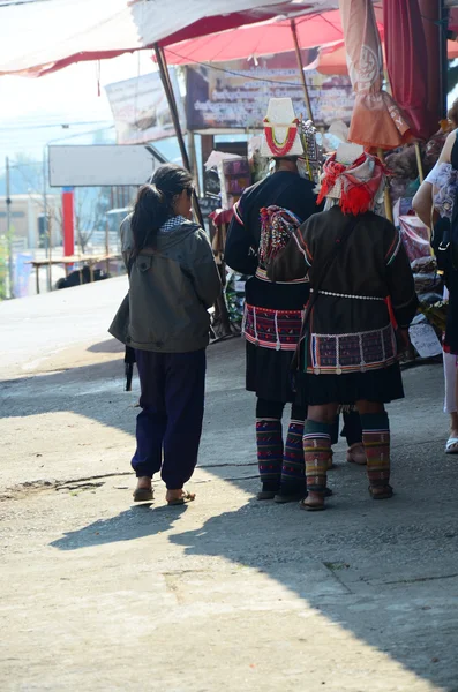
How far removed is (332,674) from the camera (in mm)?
5158

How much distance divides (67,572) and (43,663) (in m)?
1.72

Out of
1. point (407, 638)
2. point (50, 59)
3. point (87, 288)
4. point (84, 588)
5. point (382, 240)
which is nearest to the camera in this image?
point (407, 638)

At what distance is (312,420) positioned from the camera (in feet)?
26.9

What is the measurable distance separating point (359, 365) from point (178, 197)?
1321 millimetres

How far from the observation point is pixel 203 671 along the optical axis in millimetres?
5270

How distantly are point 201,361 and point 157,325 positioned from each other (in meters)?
0.32

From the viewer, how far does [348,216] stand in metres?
7.99

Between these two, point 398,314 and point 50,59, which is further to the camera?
point 50,59

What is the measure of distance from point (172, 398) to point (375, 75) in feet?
17.3

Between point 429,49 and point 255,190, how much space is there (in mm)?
5452

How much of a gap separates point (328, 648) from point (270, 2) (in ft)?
32.6

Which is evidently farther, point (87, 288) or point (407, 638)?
point (87, 288)

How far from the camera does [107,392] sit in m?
15.4

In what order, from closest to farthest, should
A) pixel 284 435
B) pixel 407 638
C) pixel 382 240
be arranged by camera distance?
1. pixel 407 638
2. pixel 382 240
3. pixel 284 435

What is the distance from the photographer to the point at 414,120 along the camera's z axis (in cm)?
1321

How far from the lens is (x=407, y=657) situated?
17.3 feet

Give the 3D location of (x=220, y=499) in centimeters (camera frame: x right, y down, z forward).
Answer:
(-4, 79, 899)

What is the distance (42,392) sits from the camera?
1603 cm

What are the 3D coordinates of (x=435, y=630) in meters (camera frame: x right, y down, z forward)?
(0.66, 0.91, 5.60)

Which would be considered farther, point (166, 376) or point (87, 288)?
point (87, 288)

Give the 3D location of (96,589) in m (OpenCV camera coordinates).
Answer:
(-0.51, 0.93, 6.73)

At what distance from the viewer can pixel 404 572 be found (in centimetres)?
667
